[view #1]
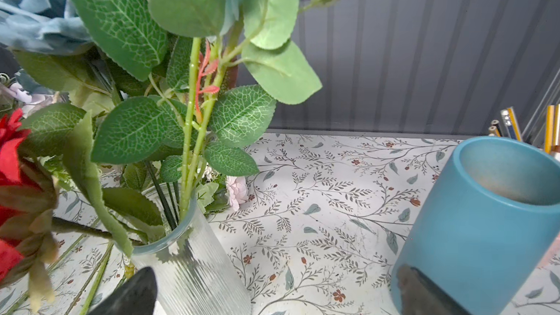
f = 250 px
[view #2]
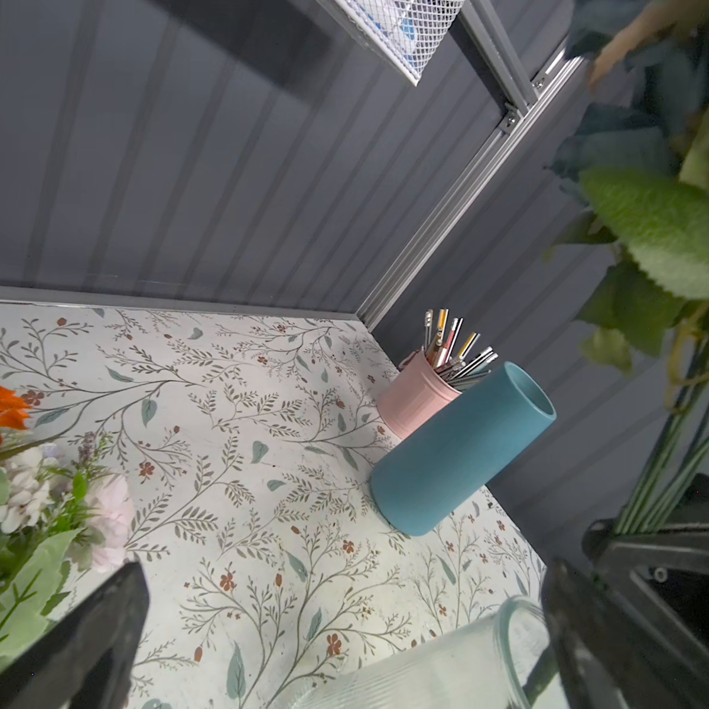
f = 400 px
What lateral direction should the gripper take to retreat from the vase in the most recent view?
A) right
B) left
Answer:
B
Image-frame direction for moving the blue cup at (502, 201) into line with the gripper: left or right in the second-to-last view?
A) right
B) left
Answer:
B
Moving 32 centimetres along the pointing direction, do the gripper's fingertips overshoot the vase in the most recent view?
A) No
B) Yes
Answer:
B
